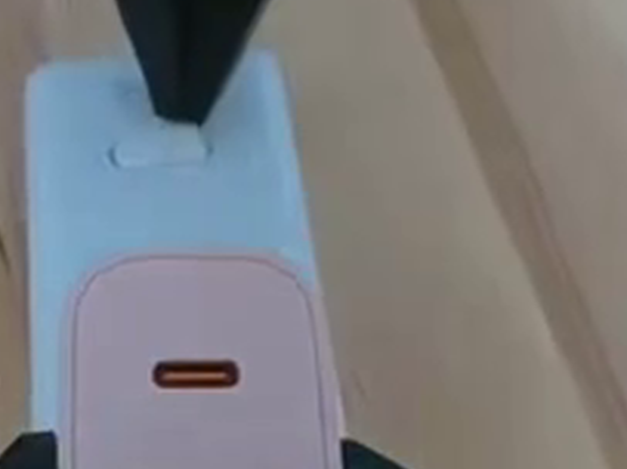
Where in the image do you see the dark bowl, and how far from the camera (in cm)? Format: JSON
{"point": null, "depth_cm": null}

Point to a pink USB charger. Format: JSON
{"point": [189, 461]}

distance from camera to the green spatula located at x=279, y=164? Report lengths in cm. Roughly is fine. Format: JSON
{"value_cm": null}

Can you measure the spot at pixel x=273, y=23 to the spot at pixel x=588, y=1? Report lengths in cm. Roughly is fine. Format: JSON
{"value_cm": 8}

